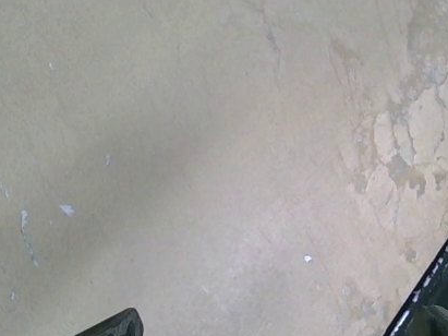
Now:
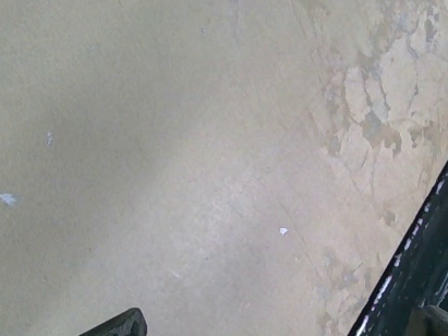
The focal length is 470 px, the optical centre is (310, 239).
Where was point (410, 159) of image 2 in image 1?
[433, 201]
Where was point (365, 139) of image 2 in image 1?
[391, 179]
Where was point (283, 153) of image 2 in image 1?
[313, 187]
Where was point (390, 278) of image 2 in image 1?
[408, 313]
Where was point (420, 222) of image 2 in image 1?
[440, 261]
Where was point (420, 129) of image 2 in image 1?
[444, 173]
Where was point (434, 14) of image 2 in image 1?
out of view
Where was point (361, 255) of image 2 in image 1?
[380, 288]
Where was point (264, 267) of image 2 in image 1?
[287, 291]
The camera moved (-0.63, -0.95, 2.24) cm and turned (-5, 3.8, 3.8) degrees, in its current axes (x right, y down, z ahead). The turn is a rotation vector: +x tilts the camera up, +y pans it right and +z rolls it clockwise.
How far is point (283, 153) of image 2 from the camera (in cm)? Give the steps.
In image 1: (313, 187)
Lens distortion: small
Corrected for the turn = (313, 187) rotated by (5, -3.8, -3.8) degrees = (277, 146)
Shift in y = 146 - 153 = -7 px, too small to triangulate
Depth by eye ≈ 33.1 cm
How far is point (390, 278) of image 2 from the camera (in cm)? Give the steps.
In image 1: (408, 313)
Lens distortion: small
Corrected for the turn = (408, 313) rotated by (5, -3.8, -3.8) degrees = (378, 265)
Shift in y = 265 - 278 = -13 px
Pixels from centre = 265 - 239 = 26 px
Depth = (focal length · move down - pixels from centre · move ahead) / shift = (470 · (-0.95) - 26 · 2.24) / (-13) = (-446.5 - 58.24) / (-13) = -504.74 / (-13) = 38.8 cm
